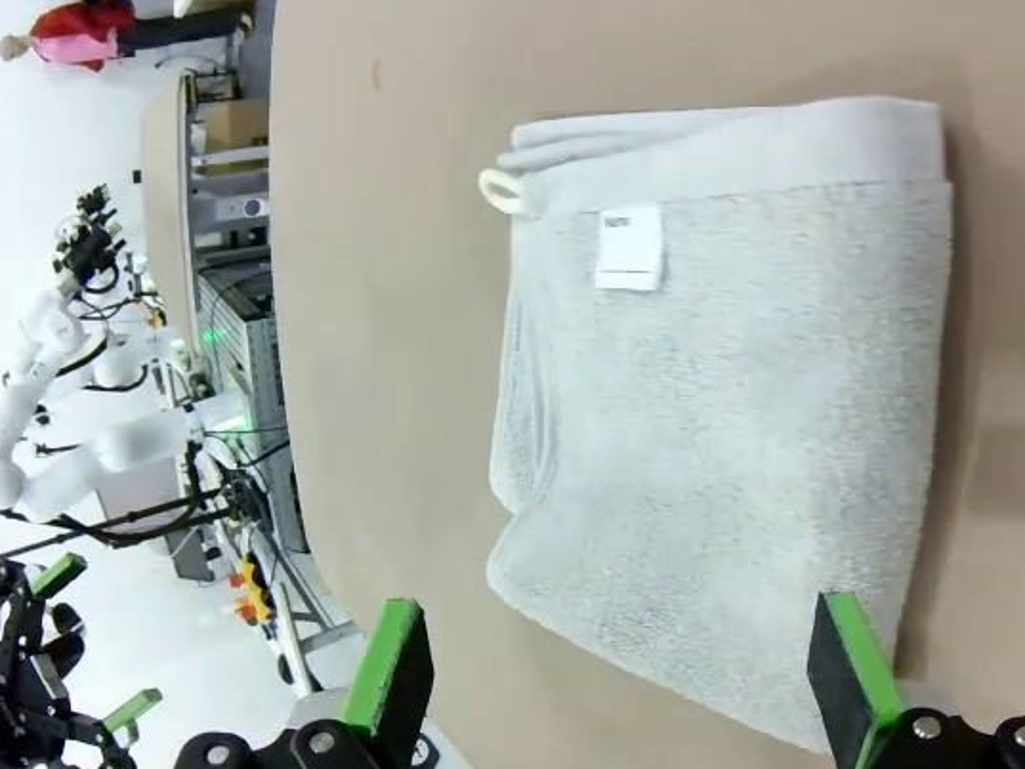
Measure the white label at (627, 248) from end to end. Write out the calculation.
Real size ≈ 2.5 cm
Opposite edges: (627, 208), (627, 289)
Size in pixels = 289 - 208 = 81 px
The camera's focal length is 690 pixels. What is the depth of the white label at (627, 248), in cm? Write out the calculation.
Depth = focal length * real size / size in pixels = 690 * 2.5 / 81 = 21.3 cm
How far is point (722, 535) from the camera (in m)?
0.202
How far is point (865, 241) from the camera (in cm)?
14.6
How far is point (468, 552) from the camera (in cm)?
39.5
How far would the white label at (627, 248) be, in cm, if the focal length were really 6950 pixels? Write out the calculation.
Depth = focal length * real size / size in pixels = 6950 * 2.5 / 81 = 214.5 cm
